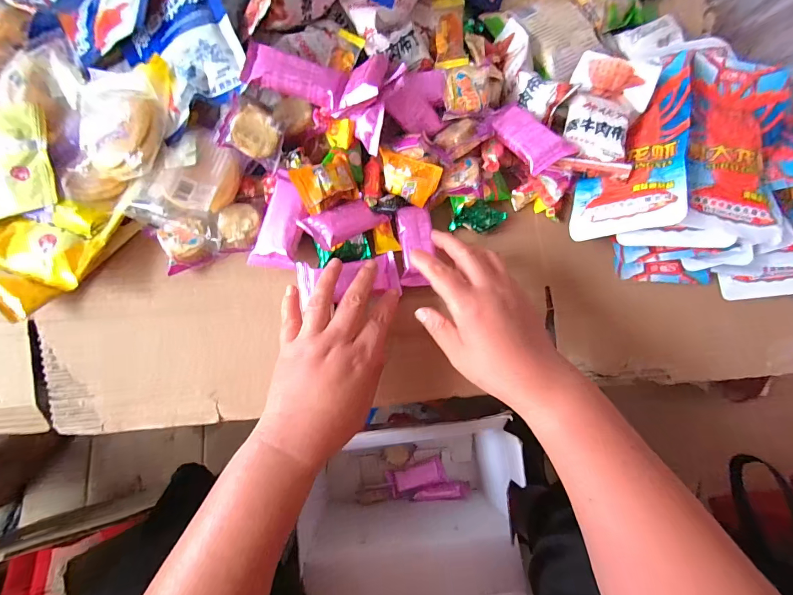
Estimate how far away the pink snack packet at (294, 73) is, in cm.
32.6
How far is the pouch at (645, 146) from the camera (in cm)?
36.7
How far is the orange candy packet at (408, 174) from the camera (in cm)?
36.2
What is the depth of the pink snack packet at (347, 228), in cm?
34.4
